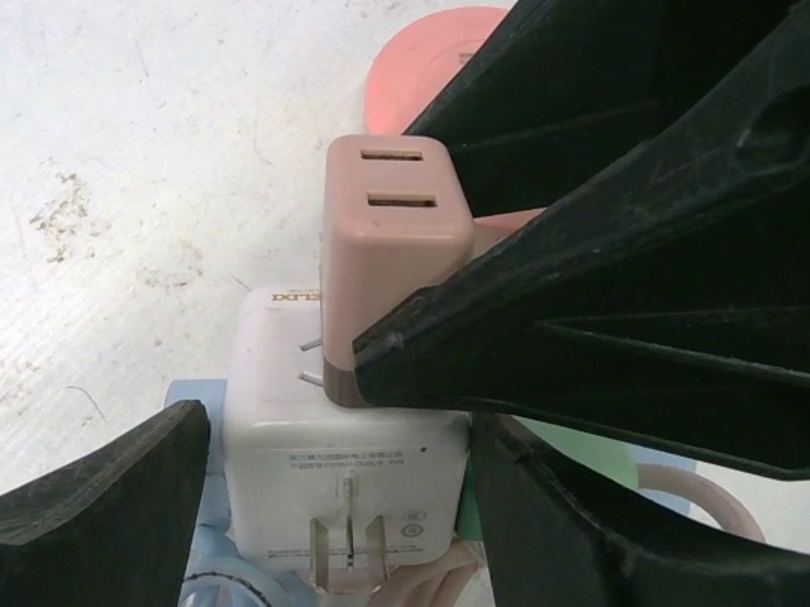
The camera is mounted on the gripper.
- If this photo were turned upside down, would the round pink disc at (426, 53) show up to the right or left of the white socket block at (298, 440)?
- left
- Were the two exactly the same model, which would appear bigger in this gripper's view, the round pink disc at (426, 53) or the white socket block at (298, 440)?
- the white socket block
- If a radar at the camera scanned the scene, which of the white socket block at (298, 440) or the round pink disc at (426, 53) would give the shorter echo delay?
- the white socket block
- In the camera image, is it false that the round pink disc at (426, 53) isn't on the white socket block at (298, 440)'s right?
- yes
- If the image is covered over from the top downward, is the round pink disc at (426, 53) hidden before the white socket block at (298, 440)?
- yes
